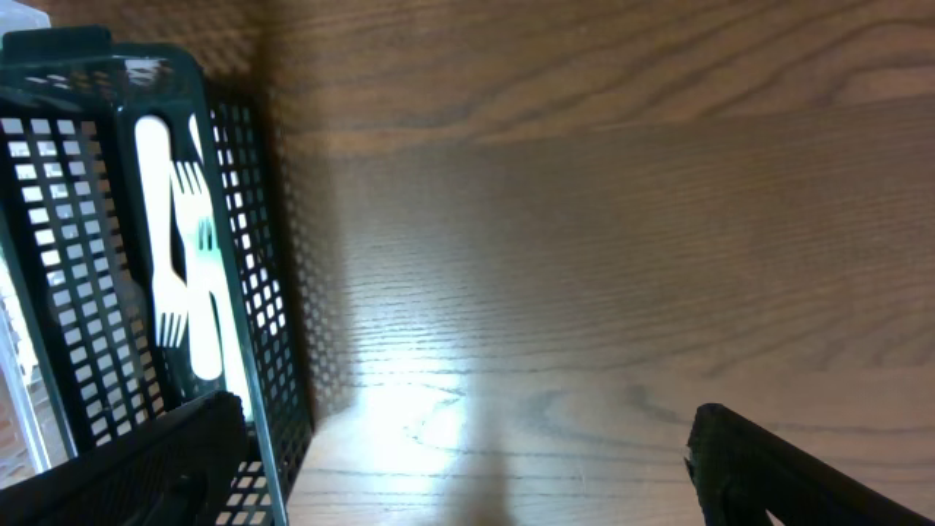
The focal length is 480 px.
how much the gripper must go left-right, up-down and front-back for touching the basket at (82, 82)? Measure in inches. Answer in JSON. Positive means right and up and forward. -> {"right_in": -8.2, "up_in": 2.1, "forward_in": 7.8}
